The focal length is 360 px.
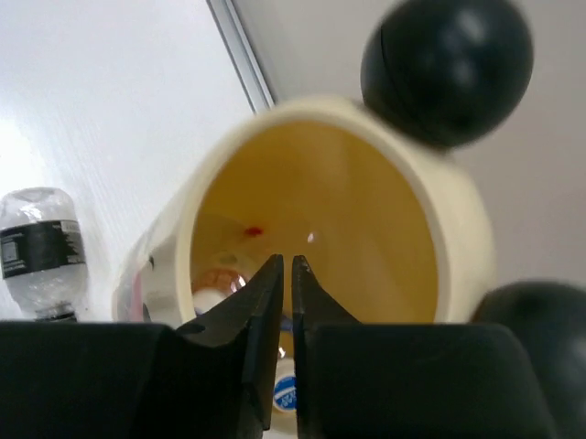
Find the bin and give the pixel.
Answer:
[285, 391]

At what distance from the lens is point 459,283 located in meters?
0.146

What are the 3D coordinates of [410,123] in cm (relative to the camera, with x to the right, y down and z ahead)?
(4.9, -4.1, 15.9)

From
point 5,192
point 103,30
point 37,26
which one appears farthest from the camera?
point 103,30

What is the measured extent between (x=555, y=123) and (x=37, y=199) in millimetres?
449

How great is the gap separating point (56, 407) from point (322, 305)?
67mm

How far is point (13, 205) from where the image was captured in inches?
12.37

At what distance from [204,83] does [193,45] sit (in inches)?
2.45

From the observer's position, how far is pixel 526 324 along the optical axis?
13.1 cm

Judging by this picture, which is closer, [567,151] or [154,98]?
[567,151]

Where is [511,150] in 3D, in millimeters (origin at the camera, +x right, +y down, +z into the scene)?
(189, -60, 320)

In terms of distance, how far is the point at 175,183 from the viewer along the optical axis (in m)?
0.446

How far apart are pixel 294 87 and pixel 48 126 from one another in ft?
1.030

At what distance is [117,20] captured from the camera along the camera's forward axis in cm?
46.1

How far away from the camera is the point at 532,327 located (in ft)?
0.423

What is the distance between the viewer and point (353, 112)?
0.173 meters

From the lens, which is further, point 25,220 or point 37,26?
point 37,26

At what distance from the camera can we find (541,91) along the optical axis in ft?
0.951
